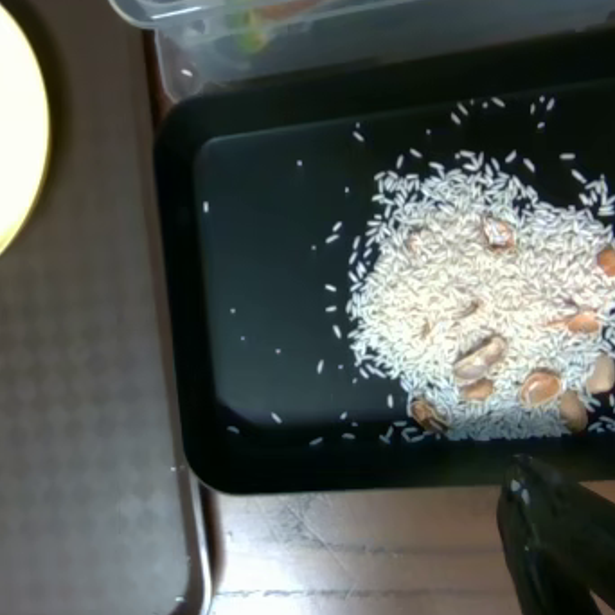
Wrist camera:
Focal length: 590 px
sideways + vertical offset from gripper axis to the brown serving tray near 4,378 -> 12.6 cm left and 10.8 cm down
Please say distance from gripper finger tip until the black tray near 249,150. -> 23.6 cm
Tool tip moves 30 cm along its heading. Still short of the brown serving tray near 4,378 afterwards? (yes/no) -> no
